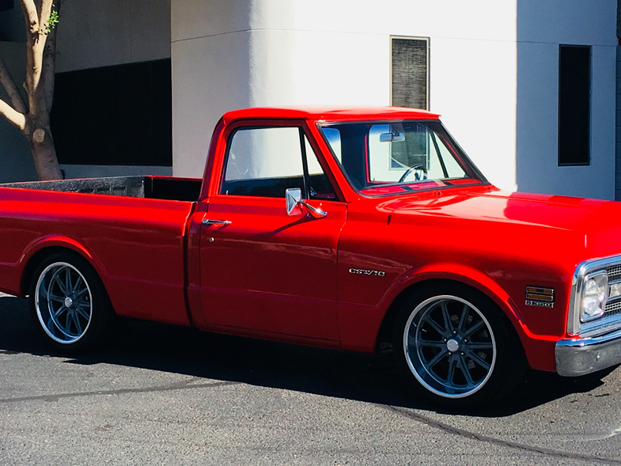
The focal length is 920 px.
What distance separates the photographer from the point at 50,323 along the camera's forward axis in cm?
733

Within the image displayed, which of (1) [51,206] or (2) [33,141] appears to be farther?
(2) [33,141]

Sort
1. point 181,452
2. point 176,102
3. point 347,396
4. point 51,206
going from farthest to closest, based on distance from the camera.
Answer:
point 176,102, point 51,206, point 347,396, point 181,452

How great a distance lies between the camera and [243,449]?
16.0 ft

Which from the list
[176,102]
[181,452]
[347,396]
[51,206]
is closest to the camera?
[181,452]

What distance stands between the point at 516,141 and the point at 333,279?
8.91 meters

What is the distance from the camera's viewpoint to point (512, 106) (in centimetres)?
1400

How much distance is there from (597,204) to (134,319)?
3.46 m

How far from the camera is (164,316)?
22.0 feet

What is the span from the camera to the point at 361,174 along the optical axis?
6.14 meters

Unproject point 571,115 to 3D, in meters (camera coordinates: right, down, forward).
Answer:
(4.17, -1.87, 14.70)

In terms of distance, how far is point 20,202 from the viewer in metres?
7.53

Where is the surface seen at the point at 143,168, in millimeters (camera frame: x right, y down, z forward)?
(-2850, -1094, 15754)

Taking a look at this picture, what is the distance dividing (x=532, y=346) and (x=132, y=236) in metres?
3.08

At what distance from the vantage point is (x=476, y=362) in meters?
5.51

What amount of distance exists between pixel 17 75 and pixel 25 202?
12.2 m

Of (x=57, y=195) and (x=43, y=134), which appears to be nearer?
(x=57, y=195)

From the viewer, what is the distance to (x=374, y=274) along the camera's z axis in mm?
5710

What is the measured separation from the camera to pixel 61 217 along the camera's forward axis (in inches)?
282

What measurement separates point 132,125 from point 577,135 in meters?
7.47

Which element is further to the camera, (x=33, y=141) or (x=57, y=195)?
(x=33, y=141)

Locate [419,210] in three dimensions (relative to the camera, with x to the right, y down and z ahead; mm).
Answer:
(687, -139, 5793)

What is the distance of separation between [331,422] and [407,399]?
671 mm
